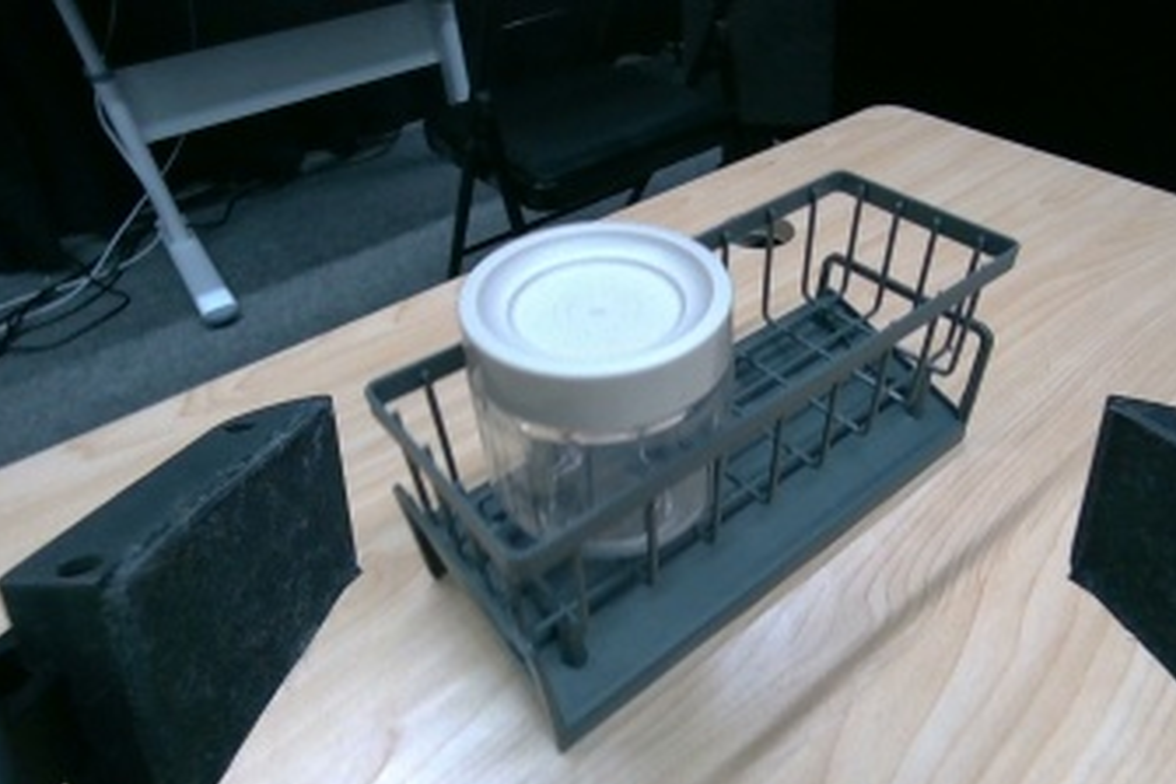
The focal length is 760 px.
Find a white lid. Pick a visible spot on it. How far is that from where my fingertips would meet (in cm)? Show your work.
Where the fingertips would meet: pixel (720, 463), depth ≈ 11.2 cm
White lid: pixel (596, 302), depth ≈ 22.3 cm
Ahead = object depth − fingertip depth = 22.3 − 11.2 = 11.1 cm
Right of the fingertips ≈ -2.6 cm
Down from the fingertips ≈ -4.1 cm
Straight-line distance = √(ahead² + right² + down²) = √(11.1² + (-2.6)² + (-4.1)²) = 12.1 cm
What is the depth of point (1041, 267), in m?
0.461
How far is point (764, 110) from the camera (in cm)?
146.4
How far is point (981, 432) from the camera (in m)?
0.358
